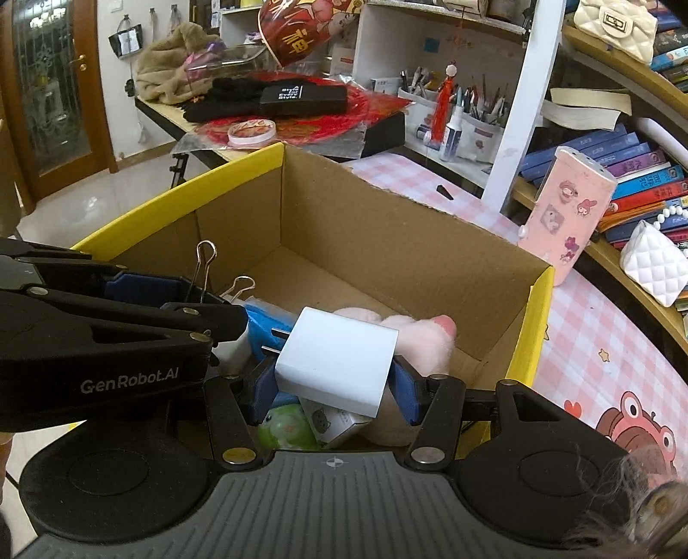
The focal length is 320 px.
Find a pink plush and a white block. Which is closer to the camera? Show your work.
Pink plush: at (424, 342), depth ≈ 17.4 cm
White block: at (333, 360), depth ≈ 12.7 cm
Comparison: 12.7 < 17.4
Closer to the camera: white block
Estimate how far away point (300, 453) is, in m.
0.058
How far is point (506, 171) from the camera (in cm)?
41.5
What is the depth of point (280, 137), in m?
0.475
